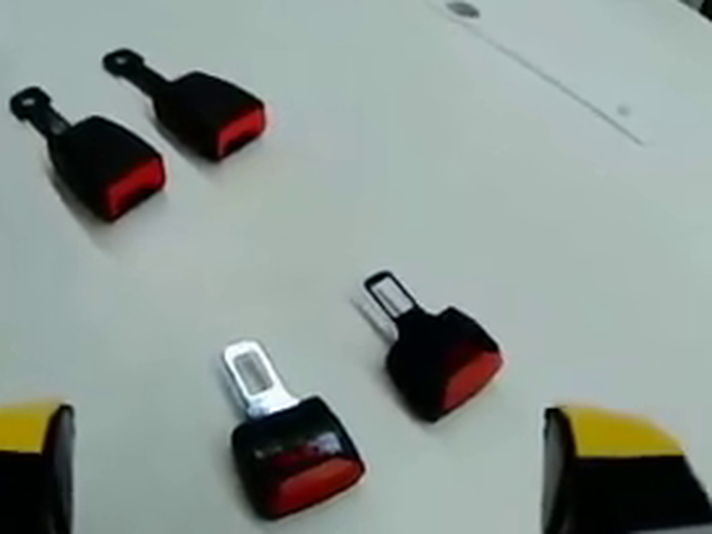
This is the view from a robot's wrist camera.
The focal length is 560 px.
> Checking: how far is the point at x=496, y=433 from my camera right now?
About 28.2 centimetres
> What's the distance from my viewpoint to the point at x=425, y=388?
About 27.2 centimetres
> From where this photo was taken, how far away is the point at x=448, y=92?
About 45.5 centimetres
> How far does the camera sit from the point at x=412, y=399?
About 28.1 centimetres
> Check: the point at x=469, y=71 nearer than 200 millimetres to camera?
No
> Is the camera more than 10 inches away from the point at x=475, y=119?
Yes
